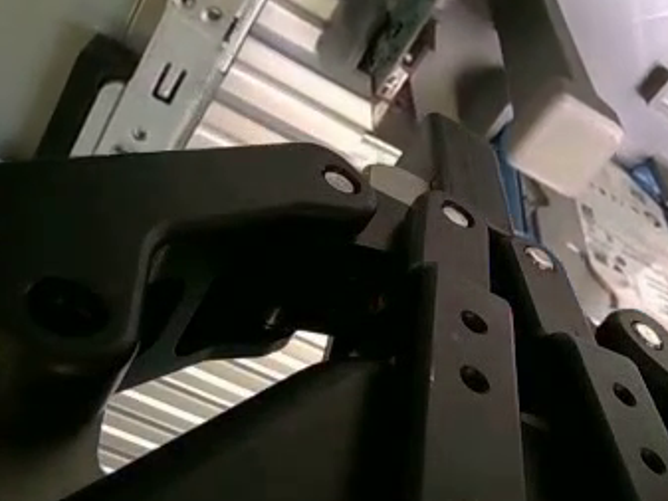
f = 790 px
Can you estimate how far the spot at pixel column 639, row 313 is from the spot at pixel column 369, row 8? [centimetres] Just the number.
26.4
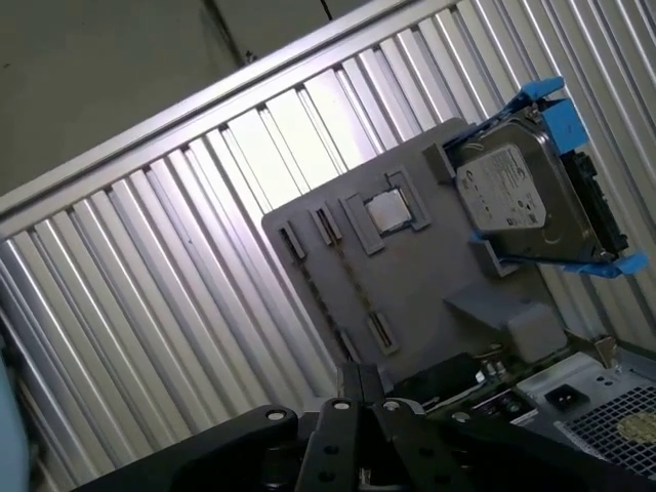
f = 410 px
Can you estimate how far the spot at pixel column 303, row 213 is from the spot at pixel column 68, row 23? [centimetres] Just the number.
116.5
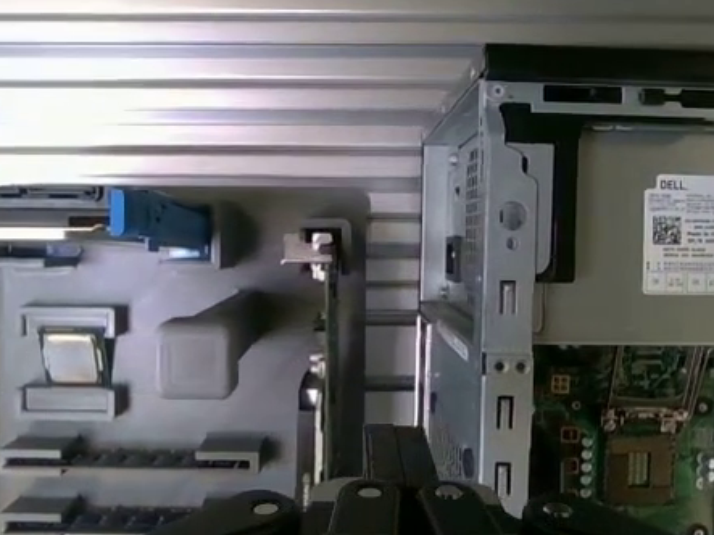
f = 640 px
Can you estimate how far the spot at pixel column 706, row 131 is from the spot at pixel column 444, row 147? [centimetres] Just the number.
15.8
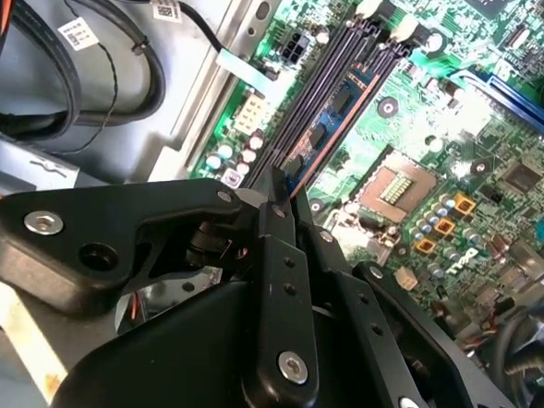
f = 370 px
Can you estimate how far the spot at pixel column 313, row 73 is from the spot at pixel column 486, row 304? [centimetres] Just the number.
21.8
